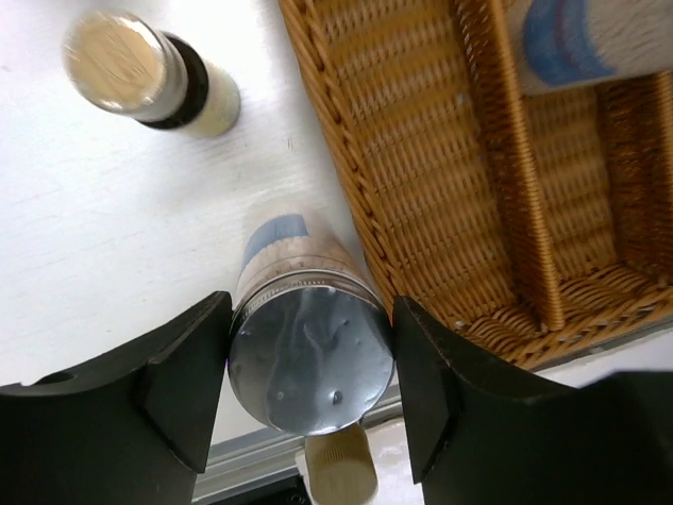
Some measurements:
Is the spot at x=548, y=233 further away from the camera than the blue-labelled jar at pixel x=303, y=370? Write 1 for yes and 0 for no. 1
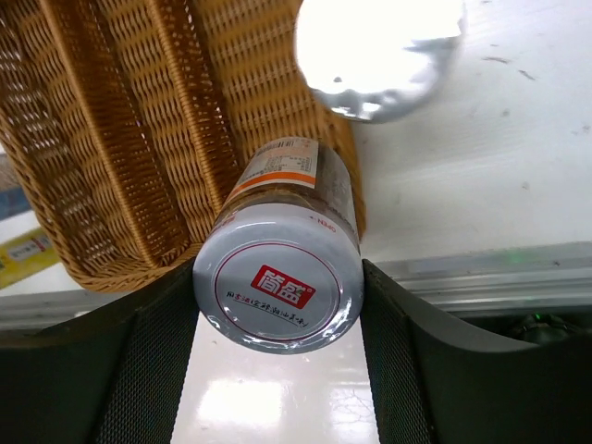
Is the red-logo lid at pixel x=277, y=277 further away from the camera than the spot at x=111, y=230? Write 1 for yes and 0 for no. 0
